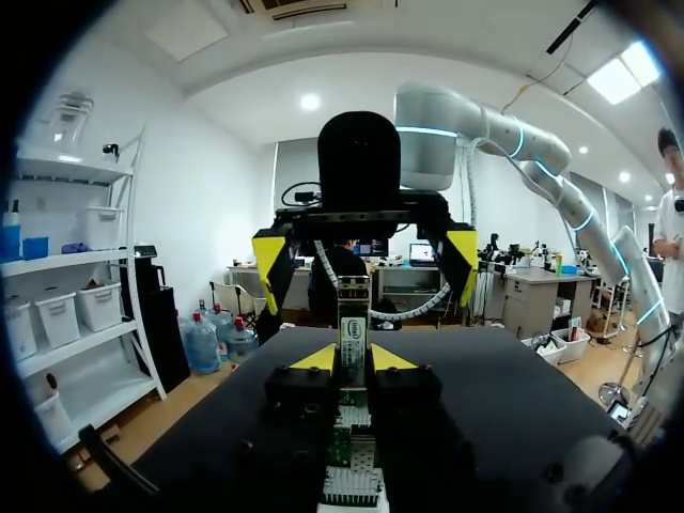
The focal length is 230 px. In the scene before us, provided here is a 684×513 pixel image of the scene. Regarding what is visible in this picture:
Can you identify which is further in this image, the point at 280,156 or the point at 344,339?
the point at 280,156

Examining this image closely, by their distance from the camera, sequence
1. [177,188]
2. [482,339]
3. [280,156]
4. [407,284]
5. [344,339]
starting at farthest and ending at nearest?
[280,156] → [407,284] → [177,188] → [482,339] → [344,339]

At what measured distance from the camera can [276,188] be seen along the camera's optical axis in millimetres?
3134

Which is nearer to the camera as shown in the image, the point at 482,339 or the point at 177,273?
the point at 482,339

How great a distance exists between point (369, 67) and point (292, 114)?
1180mm

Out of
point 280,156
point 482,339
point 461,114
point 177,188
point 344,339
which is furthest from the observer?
point 280,156

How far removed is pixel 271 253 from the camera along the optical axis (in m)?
0.11

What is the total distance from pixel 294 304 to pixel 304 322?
1.382 ft

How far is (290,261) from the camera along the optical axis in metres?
0.13

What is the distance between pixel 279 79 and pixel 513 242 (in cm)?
347.3

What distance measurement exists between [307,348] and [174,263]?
191.9 centimetres

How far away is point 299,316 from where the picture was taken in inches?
119.59

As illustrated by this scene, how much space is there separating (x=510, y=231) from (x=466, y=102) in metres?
3.15

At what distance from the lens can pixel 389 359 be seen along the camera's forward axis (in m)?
0.10

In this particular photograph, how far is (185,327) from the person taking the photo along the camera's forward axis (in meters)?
1.36

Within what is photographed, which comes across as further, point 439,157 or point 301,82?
point 301,82

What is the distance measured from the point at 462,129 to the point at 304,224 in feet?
0.91

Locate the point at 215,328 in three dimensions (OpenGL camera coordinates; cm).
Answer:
(-109.8, -53.9, -150.2)

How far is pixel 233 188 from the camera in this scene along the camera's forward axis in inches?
98.90

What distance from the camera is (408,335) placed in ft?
1.95

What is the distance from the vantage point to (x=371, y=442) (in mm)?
95

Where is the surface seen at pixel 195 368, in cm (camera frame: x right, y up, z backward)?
(-127.6, -86.6, -133.8)

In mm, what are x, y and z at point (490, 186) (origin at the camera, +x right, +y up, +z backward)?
(1956, 1066, -2644)
